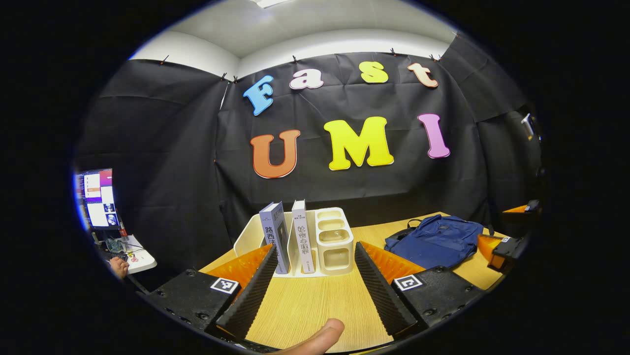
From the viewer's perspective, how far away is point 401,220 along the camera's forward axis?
28.50 inches

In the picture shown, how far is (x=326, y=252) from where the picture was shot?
1.149ft

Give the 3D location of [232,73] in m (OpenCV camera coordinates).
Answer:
(-0.739, -1.087, 0.925)

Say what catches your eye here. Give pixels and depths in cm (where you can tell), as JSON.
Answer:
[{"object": "cream bookshelf rack", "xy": [334, 241], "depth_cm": 38.2}, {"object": "small white side table", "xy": [135, 256]}, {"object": "monitor", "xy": [96, 197]}, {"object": "schoolbag", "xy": [435, 238], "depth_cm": 33.3}]

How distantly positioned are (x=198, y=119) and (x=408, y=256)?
128.7 cm

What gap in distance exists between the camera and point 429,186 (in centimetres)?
66.7

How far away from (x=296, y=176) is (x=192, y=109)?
0.844m

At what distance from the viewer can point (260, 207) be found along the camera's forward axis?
0.839m

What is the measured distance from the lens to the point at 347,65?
2.448ft

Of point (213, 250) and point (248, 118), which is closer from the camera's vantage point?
point (213, 250)

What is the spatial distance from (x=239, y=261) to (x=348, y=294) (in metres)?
0.324

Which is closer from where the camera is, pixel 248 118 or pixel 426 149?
pixel 426 149

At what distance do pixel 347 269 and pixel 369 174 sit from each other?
53.3cm

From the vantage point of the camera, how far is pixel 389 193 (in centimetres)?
71.8

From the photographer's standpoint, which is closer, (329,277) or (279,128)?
(329,277)

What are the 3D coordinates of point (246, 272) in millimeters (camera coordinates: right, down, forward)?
(-49, 75, 85)

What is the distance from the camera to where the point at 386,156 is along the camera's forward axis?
0.721 meters

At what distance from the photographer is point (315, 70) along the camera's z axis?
80.1 centimetres
